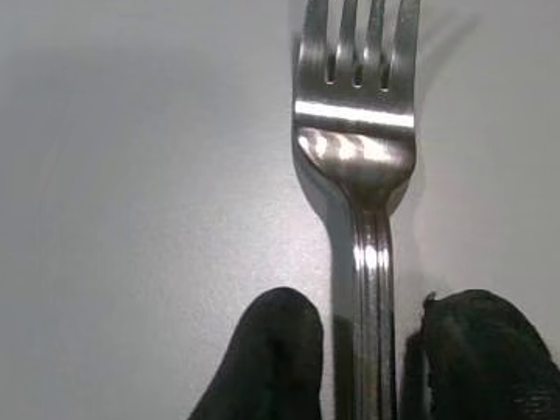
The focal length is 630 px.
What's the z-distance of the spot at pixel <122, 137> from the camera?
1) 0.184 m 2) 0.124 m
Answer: 2) 0.124 m
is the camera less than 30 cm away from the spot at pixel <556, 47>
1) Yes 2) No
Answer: 1) Yes
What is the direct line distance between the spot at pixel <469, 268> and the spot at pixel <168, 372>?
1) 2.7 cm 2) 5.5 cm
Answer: 2) 5.5 cm
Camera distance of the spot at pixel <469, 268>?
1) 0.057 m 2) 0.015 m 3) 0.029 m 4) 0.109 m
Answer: 4) 0.109 m
